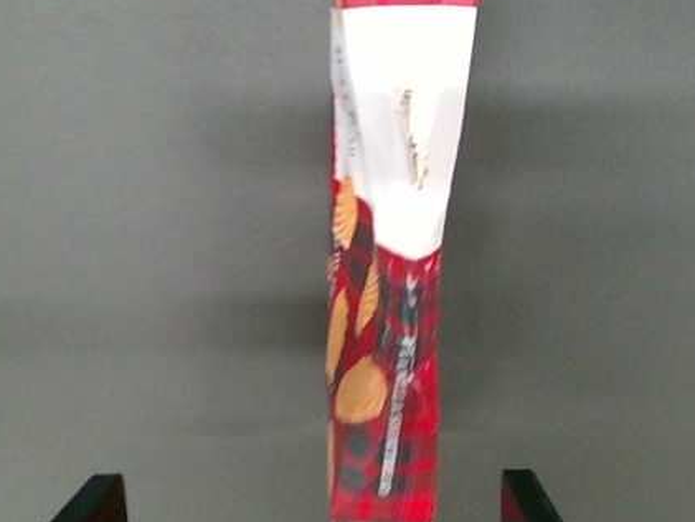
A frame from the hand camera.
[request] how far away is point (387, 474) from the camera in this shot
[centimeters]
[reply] 23.9cm
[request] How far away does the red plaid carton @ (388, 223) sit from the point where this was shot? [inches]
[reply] 8.3in
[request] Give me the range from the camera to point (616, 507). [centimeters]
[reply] 36.7cm
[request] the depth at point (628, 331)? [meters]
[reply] 0.330m
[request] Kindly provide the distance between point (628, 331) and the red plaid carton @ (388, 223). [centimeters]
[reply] 18.5cm
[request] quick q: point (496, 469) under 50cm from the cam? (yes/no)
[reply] Yes
